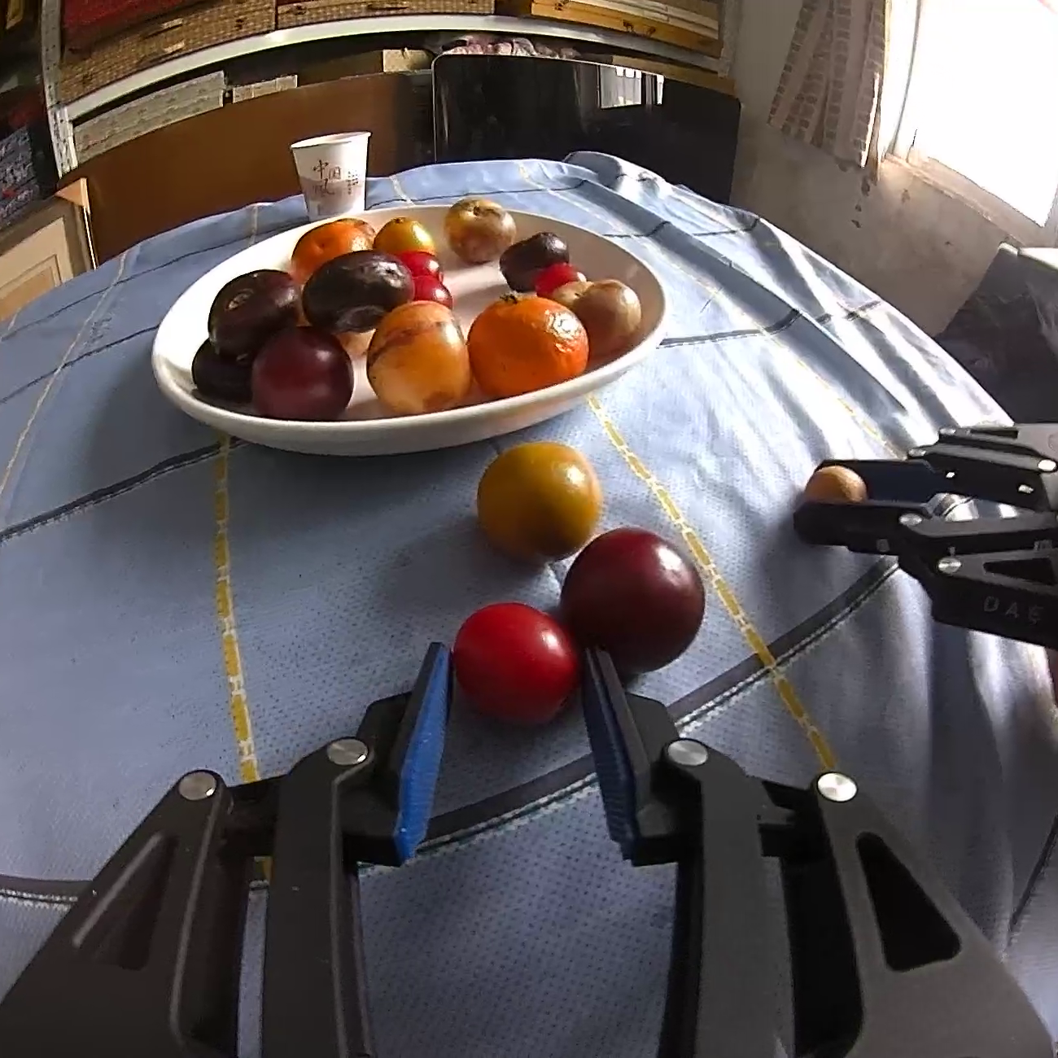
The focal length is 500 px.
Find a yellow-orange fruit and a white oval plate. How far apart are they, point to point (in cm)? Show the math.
Yellow-orange fruit: at (539, 501), depth: about 13.8 cm
White oval plate: at (401, 432), depth: about 14.5 cm
Difference across the image: about 4.6 cm
Depth difference = 14.5 - 13.8 = 0.7 cm
Total distance = sqrt(difference across the image^2 + depth difference^2) = sqrt(4.6^2 + 0.7^2) = 4.7 cm
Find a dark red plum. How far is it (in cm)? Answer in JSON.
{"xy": [633, 599], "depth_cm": 12.2}
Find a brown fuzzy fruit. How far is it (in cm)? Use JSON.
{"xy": [834, 487], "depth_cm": 16.5}
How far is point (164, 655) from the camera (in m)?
0.13
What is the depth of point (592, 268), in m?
0.27
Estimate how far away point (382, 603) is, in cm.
14.9
